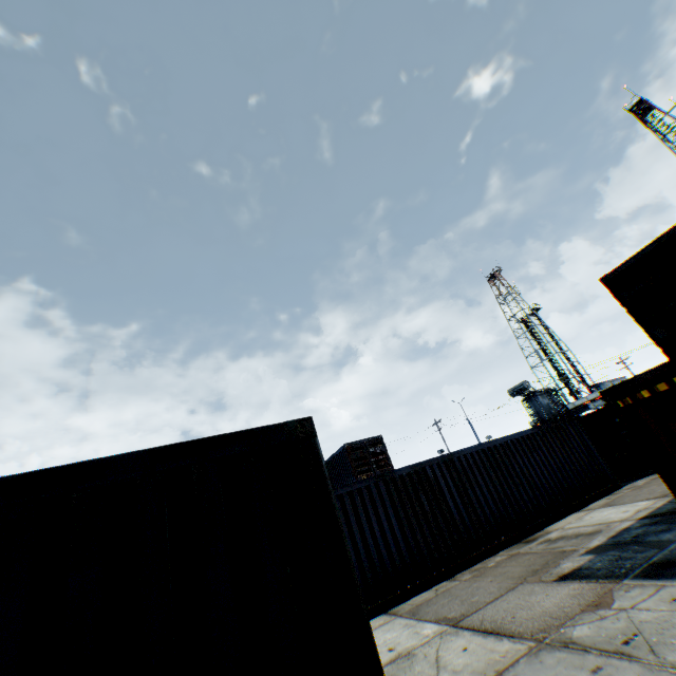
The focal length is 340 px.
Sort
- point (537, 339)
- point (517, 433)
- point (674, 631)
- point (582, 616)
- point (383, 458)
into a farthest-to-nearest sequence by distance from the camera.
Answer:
1. point (537, 339)
2. point (383, 458)
3. point (517, 433)
4. point (582, 616)
5. point (674, 631)

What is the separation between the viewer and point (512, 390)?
1115 inches

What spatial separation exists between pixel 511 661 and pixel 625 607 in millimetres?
1780

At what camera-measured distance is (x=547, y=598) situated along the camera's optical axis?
5.74 meters

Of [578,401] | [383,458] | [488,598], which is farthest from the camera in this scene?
[578,401]

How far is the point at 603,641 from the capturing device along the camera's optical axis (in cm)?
403

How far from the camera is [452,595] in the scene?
7.67 metres

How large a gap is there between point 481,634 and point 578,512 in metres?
8.63

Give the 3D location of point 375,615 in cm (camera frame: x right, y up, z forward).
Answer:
(90, -669, 816)

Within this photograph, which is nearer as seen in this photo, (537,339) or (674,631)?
(674,631)

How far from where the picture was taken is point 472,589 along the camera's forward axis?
24.7 feet

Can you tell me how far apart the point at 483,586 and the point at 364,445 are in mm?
12918

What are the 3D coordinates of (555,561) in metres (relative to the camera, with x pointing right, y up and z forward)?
(4.79, -4.93, 7.46)

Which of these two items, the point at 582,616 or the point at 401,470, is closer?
the point at 582,616

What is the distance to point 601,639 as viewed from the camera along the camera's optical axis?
161 inches

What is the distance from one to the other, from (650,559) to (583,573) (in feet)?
3.55

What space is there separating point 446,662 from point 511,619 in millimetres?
1393

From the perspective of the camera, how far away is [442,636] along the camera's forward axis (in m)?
5.75

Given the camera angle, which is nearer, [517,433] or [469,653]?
[469,653]

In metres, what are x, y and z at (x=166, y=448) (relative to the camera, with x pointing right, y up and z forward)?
(-1.30, -0.83, 2.55)

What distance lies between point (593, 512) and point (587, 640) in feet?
27.7

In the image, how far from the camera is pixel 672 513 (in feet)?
25.6

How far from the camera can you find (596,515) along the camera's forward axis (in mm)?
10164
